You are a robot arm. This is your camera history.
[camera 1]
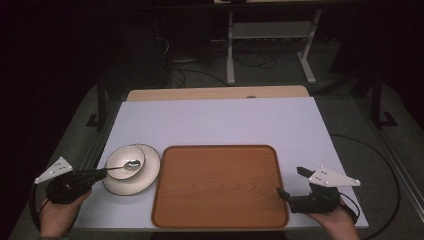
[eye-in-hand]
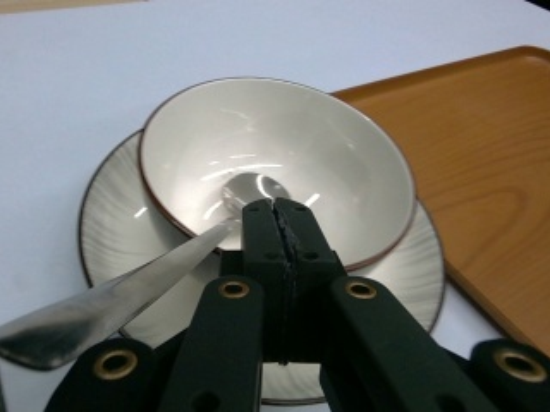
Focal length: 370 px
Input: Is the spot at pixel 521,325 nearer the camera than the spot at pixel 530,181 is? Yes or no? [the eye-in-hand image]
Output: Yes.
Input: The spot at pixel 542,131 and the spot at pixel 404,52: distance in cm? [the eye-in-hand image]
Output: 15.7
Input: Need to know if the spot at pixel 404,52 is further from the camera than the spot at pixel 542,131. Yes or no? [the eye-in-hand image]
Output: Yes.
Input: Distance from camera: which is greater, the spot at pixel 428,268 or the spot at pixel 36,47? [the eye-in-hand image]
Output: spot at pixel 36,47
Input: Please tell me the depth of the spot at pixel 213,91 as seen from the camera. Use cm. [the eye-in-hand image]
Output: 17.6
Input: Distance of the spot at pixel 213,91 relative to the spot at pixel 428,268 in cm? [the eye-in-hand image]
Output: 13.4
